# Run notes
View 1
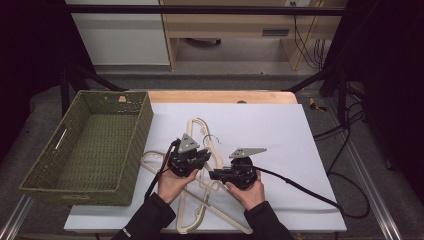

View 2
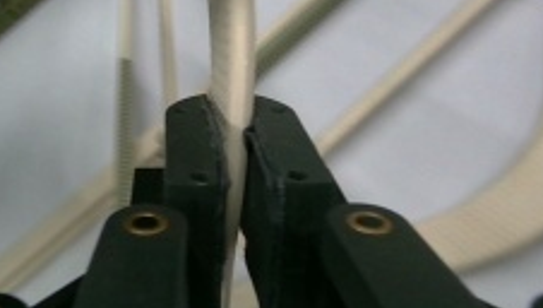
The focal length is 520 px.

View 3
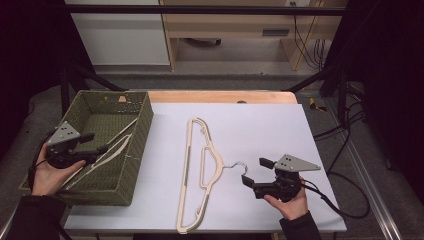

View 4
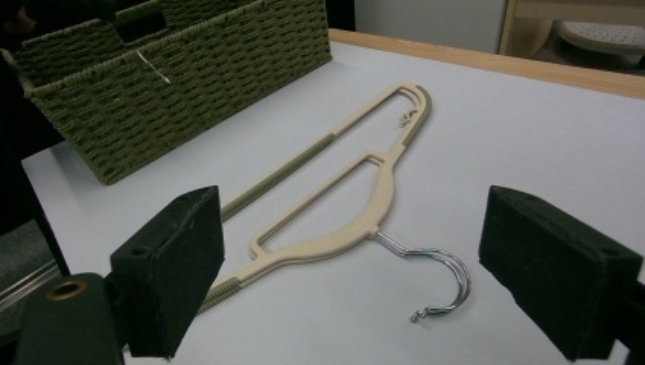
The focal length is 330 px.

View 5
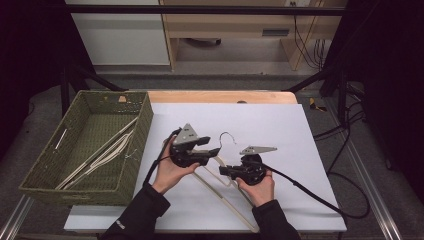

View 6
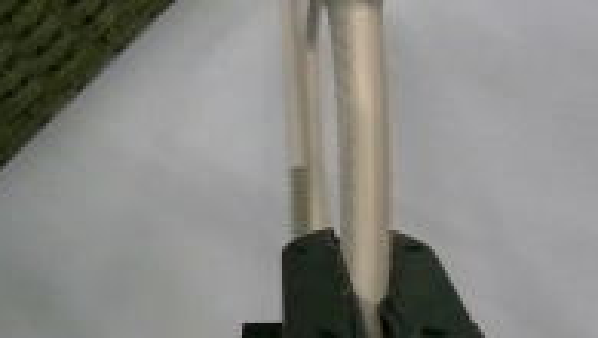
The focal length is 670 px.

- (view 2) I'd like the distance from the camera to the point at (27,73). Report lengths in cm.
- 27.0 cm
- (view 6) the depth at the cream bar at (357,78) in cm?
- 9.6 cm
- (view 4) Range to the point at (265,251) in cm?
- 25.9 cm
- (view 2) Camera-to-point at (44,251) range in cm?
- 20.9 cm
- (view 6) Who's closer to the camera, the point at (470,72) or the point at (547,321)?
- The point at (547,321)
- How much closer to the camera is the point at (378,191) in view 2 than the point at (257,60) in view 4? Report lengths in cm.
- 25.8 cm
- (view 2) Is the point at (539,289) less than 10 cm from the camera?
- Nope
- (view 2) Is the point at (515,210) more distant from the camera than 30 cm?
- Nope
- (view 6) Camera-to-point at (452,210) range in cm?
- 20.7 cm
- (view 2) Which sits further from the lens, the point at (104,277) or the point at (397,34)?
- The point at (397,34)
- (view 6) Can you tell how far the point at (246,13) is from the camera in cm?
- 33.0 cm
